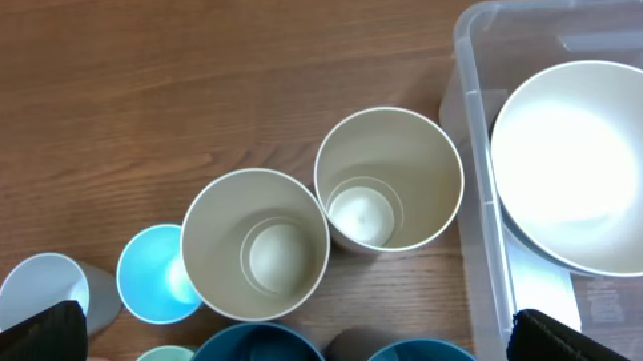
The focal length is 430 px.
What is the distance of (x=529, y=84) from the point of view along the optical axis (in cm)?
35.0

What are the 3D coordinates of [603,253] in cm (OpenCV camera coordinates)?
(22.8, 5.9, 35.9)

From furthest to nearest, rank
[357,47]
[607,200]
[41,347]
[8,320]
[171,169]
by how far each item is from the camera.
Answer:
[357,47], [171,169], [607,200], [8,320], [41,347]

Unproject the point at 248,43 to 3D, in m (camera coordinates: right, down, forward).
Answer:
(-0.082, -0.154, 0.478)

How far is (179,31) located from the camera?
0.483 metres

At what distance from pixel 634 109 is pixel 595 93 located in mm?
33

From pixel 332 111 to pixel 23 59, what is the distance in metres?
0.363

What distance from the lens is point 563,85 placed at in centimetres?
37.1

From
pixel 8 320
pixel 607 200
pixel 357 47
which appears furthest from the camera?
pixel 357 47

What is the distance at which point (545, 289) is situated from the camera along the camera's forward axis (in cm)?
40.6

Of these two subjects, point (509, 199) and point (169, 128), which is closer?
point (509, 199)

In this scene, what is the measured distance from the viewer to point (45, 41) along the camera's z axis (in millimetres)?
483

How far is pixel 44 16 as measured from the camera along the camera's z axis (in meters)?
0.491

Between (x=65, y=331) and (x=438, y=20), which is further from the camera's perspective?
(x=438, y=20)

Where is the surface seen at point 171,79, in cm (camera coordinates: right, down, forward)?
(-16.7, -11.2, 46.9)

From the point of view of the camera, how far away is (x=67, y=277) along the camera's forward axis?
36.0 centimetres

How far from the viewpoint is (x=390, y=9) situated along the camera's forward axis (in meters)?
0.485

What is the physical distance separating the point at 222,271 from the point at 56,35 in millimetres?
381

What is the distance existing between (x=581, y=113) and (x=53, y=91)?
1.774 feet

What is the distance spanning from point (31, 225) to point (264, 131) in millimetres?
260

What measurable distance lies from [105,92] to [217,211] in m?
0.271

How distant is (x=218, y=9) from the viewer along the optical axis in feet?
1.604
